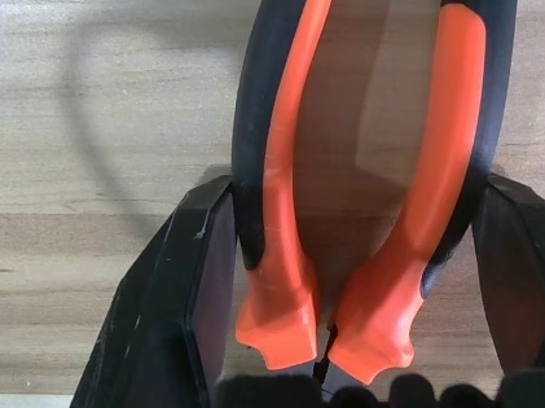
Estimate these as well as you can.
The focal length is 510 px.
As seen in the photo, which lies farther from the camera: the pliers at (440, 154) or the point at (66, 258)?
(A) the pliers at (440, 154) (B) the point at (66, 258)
(B) the point at (66, 258)
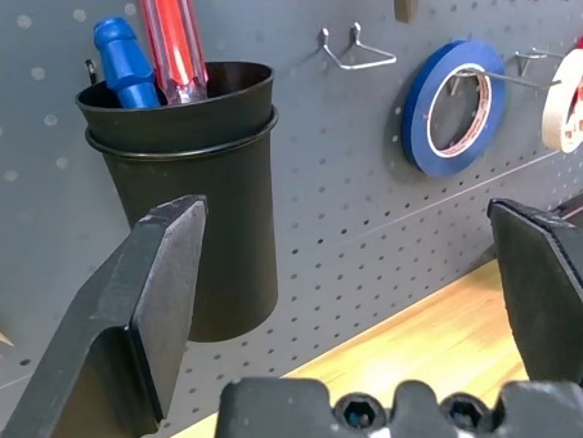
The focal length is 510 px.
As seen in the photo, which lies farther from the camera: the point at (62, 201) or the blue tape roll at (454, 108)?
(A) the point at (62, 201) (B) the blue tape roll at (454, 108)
(B) the blue tape roll at (454, 108)
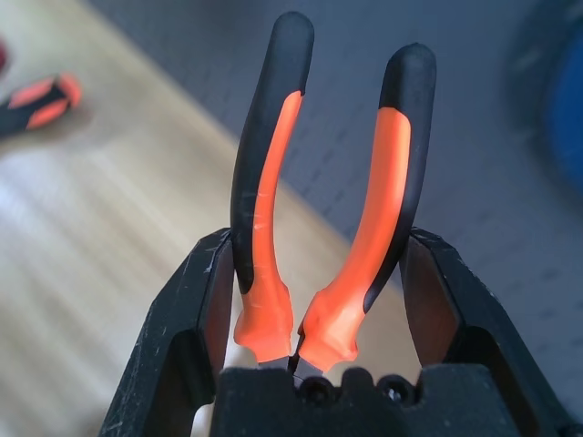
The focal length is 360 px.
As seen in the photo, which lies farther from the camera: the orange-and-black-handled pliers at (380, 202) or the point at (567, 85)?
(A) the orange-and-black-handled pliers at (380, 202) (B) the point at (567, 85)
(B) the point at (567, 85)
